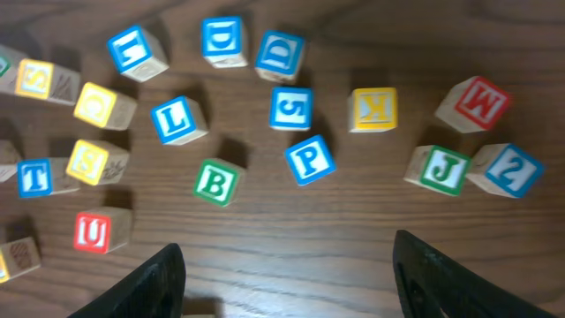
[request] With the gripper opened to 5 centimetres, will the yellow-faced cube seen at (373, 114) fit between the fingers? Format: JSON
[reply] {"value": true}
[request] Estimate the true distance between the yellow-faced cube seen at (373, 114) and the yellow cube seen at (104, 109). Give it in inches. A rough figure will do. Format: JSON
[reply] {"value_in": 8}
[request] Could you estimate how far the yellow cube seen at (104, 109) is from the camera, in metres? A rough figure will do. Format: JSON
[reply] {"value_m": 0.23}
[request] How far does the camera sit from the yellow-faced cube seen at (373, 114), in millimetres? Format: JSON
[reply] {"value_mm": 212}
